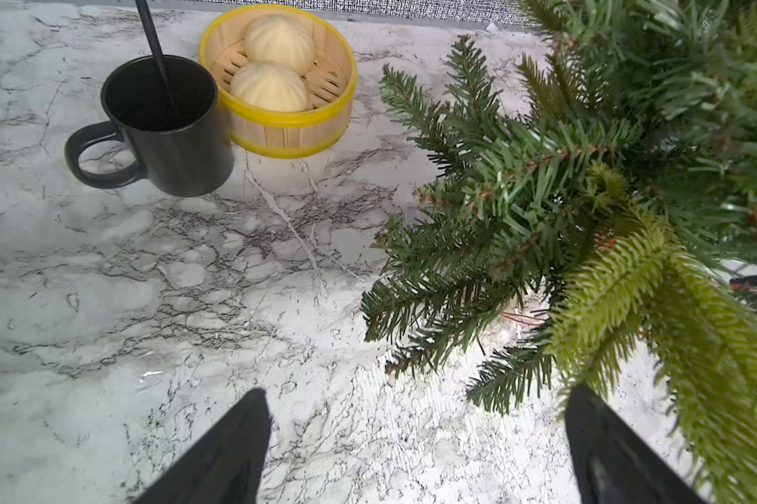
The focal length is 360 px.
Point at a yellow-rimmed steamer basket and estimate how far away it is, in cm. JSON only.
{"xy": [289, 135], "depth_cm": 37.1}
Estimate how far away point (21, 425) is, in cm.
24.9
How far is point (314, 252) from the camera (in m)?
0.364
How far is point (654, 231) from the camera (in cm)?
15.9
